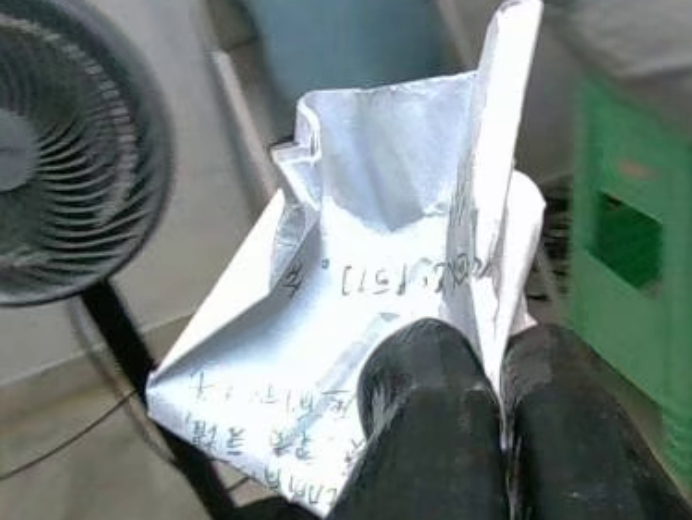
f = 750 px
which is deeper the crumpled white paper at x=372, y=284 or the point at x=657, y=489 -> crumpled white paper at x=372, y=284
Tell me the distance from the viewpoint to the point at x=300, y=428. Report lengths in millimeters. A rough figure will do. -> 125
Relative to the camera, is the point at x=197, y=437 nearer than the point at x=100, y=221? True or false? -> True.
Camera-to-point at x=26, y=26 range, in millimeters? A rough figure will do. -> 618
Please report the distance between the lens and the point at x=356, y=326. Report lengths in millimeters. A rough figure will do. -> 128
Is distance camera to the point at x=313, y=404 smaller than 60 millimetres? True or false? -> False.
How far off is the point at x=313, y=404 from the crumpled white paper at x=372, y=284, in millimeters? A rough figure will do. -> 23
